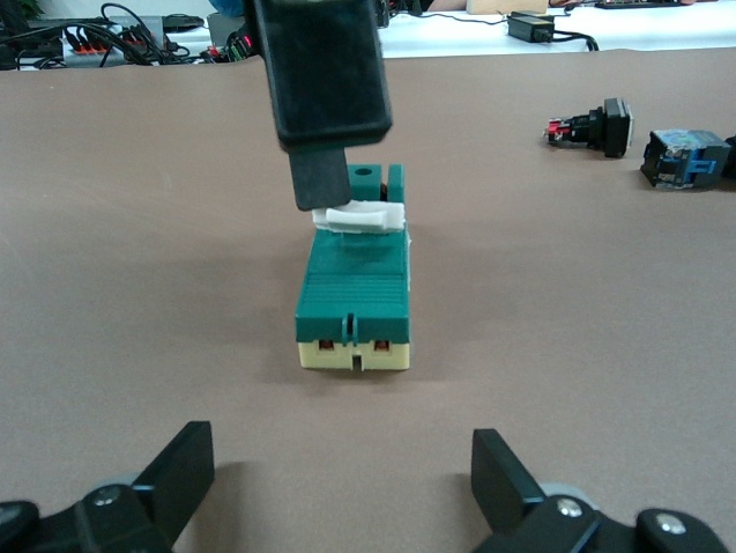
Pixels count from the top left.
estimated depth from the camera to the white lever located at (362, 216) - 0.186 m.
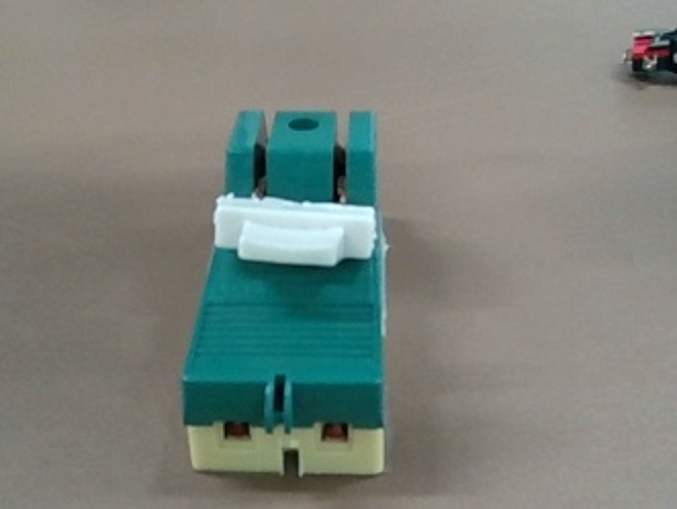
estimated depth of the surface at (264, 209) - 0.195 m.
